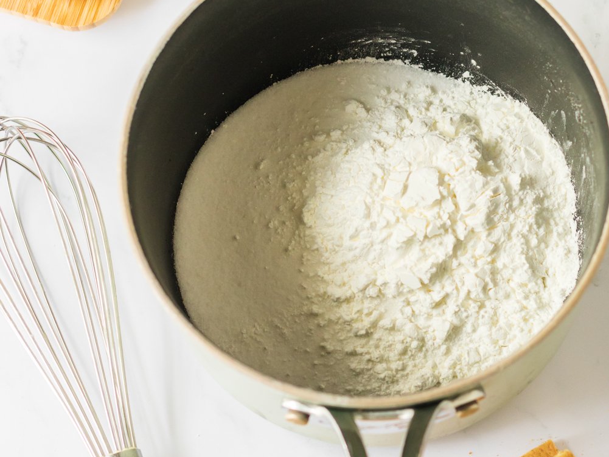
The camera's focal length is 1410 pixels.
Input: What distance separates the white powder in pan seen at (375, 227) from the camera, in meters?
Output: 0.554
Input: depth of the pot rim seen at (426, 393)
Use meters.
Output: 0.469
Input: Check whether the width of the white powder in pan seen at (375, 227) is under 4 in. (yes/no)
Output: No
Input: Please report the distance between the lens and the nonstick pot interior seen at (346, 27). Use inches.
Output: 23.6
